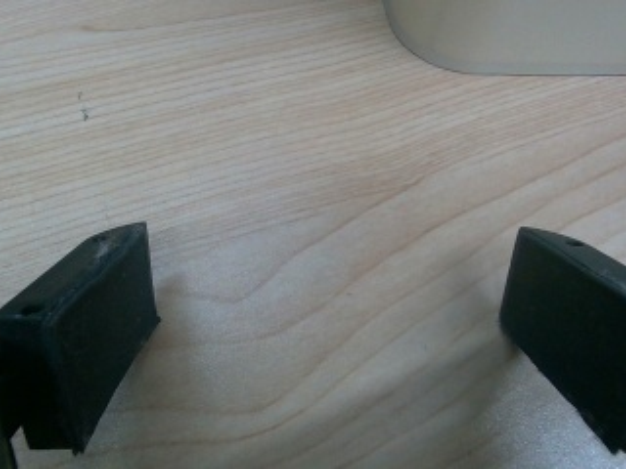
the surface at (302, 307) to the surface at (517, 28) dist: 10.0 cm.
measured depth of the surface at (517, 28): 12.3 cm.
the surface at (593, 28) distance from lens: 12.4 cm.
closest between the surface at (280, 65) and the surface at (544, 301): The surface at (544, 301).
the surface at (302, 307) distance from viewpoint: 10.1 cm.
